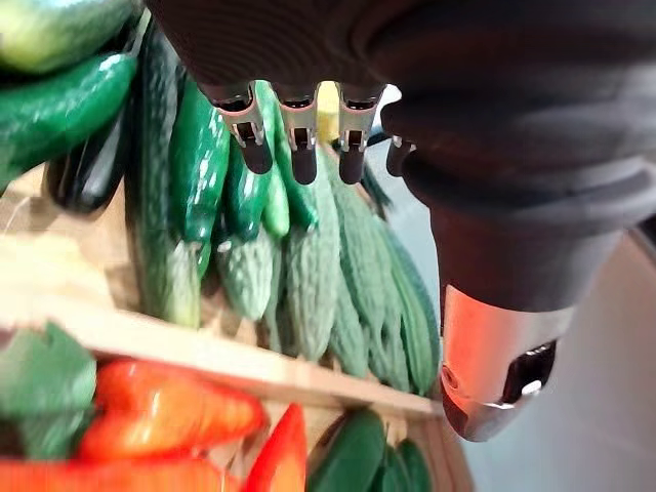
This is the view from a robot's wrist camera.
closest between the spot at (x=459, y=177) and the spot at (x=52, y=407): the spot at (x=459, y=177)
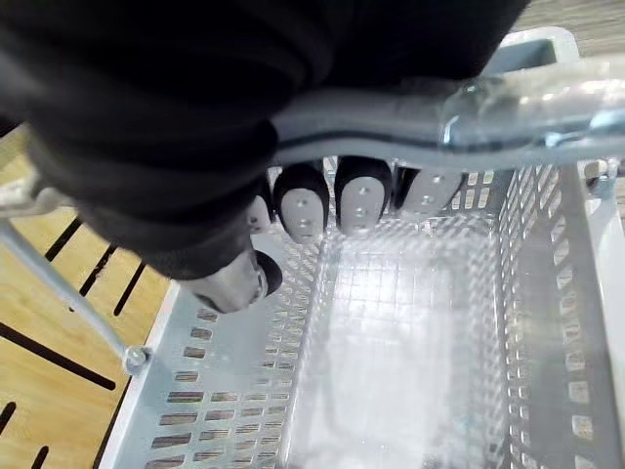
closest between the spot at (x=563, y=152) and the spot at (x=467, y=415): the spot at (x=563, y=152)
